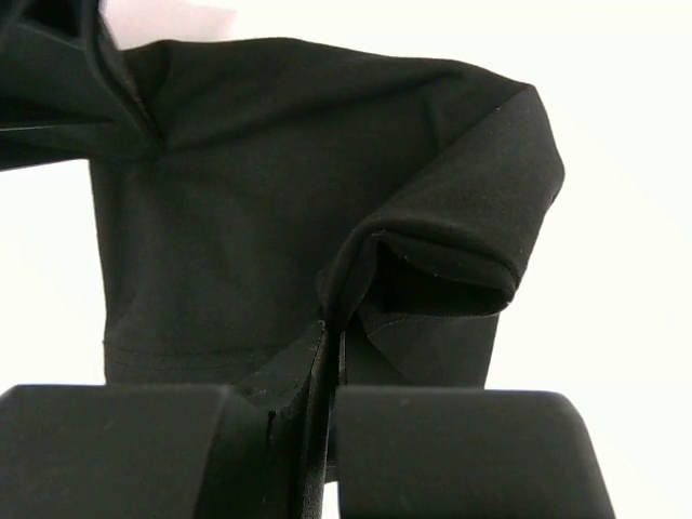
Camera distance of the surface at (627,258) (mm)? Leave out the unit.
242
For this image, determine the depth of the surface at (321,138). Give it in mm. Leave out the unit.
194
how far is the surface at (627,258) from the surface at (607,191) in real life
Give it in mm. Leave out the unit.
45
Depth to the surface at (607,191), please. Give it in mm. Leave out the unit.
225
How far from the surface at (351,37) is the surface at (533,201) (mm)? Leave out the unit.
106
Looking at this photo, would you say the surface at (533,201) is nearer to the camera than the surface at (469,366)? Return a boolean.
true
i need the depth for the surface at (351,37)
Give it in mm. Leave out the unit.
186
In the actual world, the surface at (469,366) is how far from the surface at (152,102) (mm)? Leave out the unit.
199
